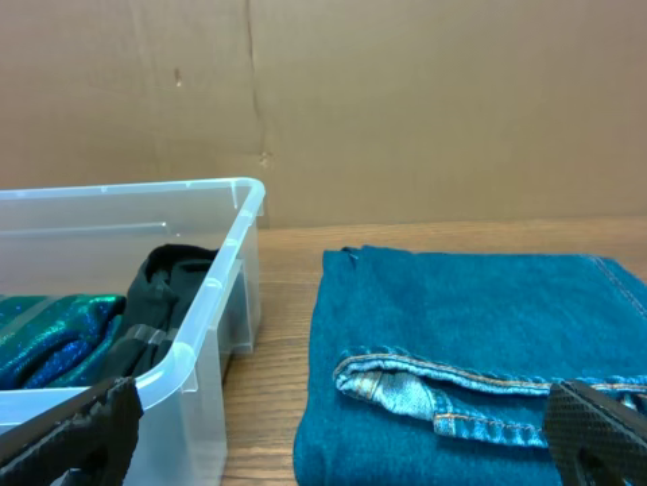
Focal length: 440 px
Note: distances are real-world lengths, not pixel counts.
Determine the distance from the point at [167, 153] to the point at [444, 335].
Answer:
About 46.3 cm
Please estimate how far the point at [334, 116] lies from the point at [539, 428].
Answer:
About 44.9 cm
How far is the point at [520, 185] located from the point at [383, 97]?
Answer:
About 23.3 cm
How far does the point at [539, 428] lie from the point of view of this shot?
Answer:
About 24.9 cm
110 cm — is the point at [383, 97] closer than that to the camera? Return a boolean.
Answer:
True
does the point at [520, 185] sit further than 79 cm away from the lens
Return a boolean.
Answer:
False
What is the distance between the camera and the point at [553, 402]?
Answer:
About 9.1 cm
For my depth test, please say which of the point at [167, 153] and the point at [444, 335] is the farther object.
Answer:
The point at [167, 153]
